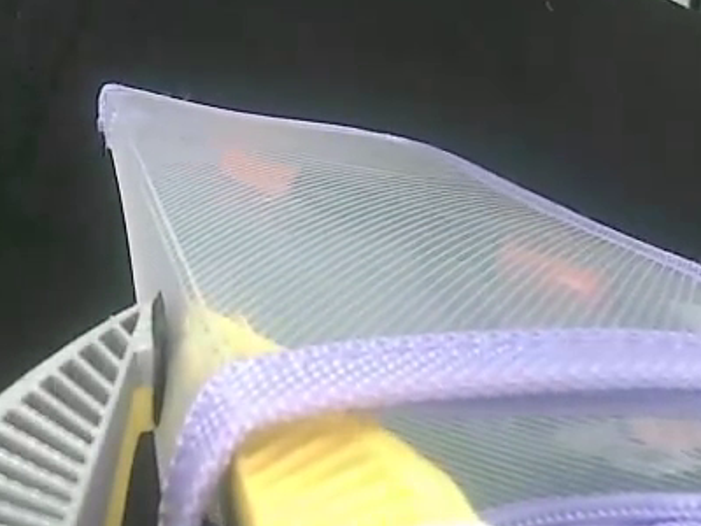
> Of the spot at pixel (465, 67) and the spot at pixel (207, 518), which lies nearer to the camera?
The spot at pixel (207, 518).
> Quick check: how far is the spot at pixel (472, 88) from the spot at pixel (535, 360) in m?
0.284 m.
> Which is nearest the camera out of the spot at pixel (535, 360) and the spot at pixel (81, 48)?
The spot at pixel (535, 360).
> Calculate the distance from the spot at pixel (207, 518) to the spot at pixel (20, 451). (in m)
0.026 m.
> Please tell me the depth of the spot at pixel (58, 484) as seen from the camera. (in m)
0.094 m.
